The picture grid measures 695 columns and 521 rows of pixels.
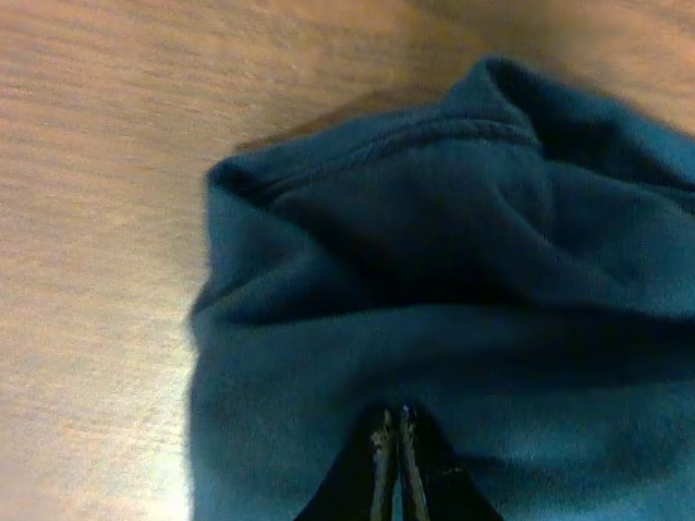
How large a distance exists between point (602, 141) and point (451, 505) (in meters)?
0.100

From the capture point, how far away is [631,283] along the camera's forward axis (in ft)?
0.389

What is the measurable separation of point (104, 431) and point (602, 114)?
155mm

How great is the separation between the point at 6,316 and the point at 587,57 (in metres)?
0.166

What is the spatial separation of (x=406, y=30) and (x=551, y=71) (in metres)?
0.040

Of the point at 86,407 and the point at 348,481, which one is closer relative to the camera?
the point at 348,481

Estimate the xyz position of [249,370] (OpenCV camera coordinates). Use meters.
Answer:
(-0.023, 0.027, 0.121)

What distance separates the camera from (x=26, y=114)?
128 millimetres

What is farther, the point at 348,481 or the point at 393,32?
the point at 393,32

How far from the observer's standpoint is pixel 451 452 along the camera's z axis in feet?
0.239

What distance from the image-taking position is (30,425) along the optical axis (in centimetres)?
13.7

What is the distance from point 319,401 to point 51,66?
0.344ft

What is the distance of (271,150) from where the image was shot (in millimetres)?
121

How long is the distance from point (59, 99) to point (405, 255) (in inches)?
3.70

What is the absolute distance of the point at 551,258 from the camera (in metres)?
0.118

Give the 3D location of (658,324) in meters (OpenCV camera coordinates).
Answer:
(0.082, 0.017, 0.120)

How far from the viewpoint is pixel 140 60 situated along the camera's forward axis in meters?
0.125

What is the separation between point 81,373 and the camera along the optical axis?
135mm

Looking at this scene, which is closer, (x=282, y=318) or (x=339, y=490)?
(x=339, y=490)

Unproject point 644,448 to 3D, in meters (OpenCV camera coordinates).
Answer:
(0.079, 0.050, 0.122)

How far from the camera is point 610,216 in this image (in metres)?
0.118
